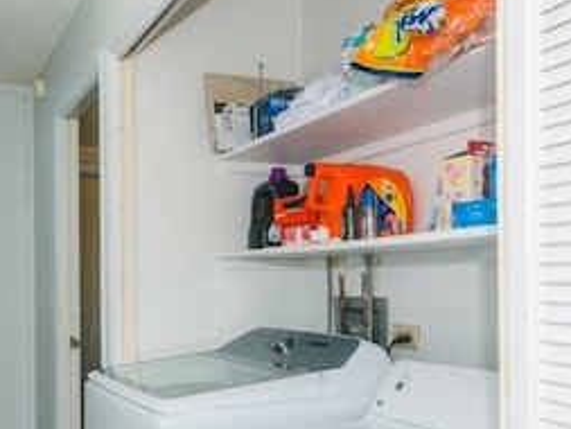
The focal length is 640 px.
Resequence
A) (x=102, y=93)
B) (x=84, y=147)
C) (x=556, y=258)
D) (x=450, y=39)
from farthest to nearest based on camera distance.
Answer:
(x=84, y=147) > (x=102, y=93) > (x=450, y=39) > (x=556, y=258)

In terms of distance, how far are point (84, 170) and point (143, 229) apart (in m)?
1.39

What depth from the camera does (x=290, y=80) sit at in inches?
104

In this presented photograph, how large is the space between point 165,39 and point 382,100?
101 cm

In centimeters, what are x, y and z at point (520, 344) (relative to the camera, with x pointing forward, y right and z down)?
(79, 25, 15)

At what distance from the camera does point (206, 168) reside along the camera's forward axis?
7.91 feet

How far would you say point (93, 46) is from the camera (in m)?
2.41

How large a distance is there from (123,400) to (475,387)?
86cm

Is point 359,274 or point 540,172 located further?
point 359,274

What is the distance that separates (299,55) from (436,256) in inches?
41.2

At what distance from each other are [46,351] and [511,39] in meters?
2.89

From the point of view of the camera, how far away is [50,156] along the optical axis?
10.1ft

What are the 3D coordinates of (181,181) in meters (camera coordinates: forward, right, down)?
(2.35, -0.39, -0.12)

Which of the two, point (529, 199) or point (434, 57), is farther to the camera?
point (434, 57)

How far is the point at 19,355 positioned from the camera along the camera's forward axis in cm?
336

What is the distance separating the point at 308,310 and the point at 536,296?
1.72 m

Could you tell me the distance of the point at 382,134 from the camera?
210 centimetres

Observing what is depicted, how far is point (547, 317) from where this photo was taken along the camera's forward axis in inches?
30.4

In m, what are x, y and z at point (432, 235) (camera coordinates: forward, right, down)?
(1.45, 0.28, 0.05)

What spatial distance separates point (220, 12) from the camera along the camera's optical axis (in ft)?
8.16

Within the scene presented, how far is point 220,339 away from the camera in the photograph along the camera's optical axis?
7.75 feet

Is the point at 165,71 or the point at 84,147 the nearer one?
the point at 165,71

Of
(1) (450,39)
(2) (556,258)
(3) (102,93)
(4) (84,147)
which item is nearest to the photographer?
(2) (556,258)
